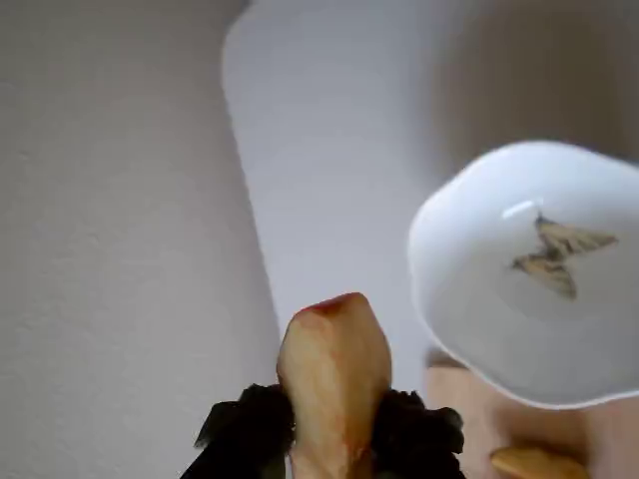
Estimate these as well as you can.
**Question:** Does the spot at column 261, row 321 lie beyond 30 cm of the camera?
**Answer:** Yes.

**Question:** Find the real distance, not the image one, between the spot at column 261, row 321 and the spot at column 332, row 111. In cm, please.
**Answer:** Just about 23.1 cm.

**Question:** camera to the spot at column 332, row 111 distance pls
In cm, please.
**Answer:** It's about 28.5 cm away.

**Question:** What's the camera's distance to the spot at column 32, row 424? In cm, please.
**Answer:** 30.7 cm.

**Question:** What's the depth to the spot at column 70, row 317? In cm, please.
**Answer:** The depth is 31.3 cm.

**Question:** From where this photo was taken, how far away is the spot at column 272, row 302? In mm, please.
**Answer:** 398 mm from the camera.

